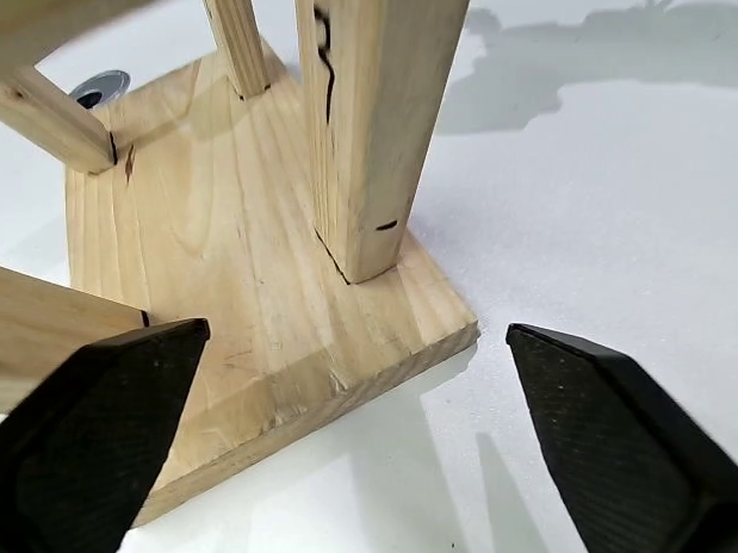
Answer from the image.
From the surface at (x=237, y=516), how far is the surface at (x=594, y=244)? ~0.170 metres
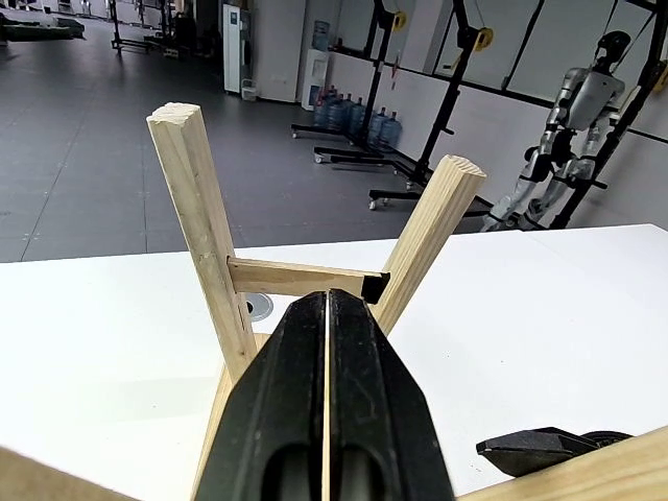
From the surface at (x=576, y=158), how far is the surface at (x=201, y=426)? ~2.247 metres
